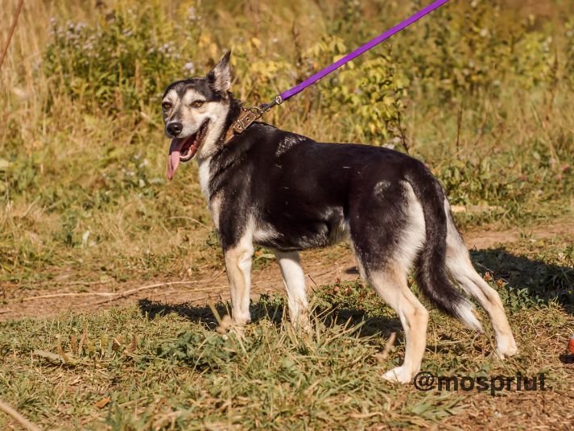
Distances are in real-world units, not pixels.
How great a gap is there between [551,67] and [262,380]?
10969mm

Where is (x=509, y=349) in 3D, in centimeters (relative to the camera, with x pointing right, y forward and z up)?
(104, 685, -62)

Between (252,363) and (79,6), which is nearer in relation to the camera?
(252,363)

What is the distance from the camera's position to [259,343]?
21.9 feet

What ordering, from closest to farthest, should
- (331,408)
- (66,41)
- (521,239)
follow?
(331,408), (521,239), (66,41)

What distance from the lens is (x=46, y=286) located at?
10622 millimetres

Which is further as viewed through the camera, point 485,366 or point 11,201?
point 11,201

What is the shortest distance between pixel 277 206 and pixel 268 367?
1.24 metres

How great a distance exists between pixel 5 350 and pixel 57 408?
62.5 inches

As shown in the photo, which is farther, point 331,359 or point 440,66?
point 440,66

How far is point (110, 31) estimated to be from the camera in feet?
49.0

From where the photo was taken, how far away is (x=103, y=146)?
1430cm

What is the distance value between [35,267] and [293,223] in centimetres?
451

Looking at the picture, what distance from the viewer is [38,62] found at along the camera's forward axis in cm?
1479

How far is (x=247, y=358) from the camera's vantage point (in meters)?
6.45

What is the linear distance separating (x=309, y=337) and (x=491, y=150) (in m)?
6.63

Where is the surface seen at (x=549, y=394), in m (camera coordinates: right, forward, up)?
(1.10, 6.18, -0.75)

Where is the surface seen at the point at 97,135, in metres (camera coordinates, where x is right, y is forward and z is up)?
(-1.86, 14.36, 0.78)

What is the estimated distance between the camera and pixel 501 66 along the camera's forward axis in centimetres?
1670

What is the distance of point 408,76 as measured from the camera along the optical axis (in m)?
16.7

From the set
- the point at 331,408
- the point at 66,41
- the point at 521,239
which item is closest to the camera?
the point at 331,408

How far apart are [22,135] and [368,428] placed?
353 inches

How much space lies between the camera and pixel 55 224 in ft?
40.7
